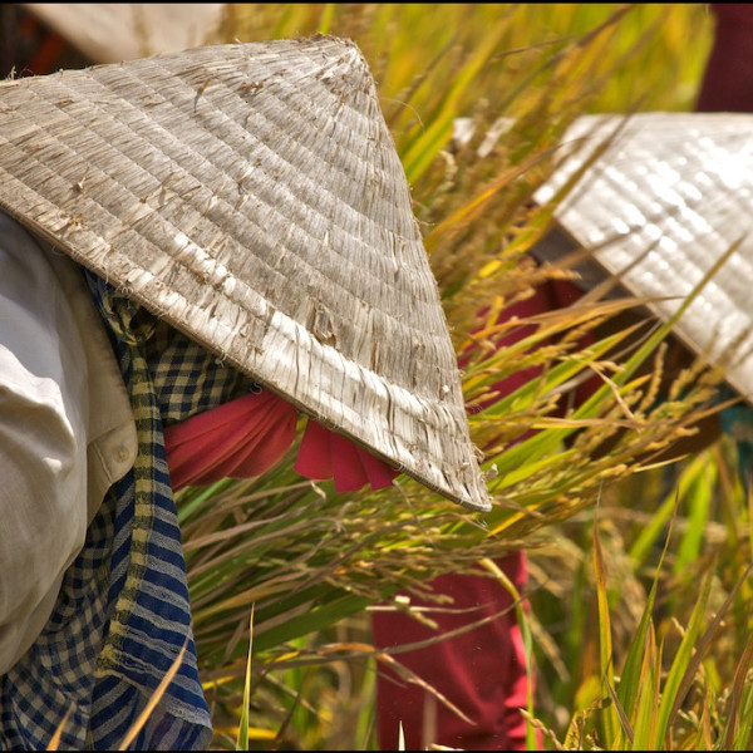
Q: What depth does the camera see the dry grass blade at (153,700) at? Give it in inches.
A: 48.2 in.
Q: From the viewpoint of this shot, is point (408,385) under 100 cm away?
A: No.
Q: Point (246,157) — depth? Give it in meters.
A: 1.283 m.
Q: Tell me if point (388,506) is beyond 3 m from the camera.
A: No.
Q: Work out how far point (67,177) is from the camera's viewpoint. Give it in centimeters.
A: 122.4 cm.
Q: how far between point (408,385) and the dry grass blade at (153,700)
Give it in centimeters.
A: 30.9 cm.
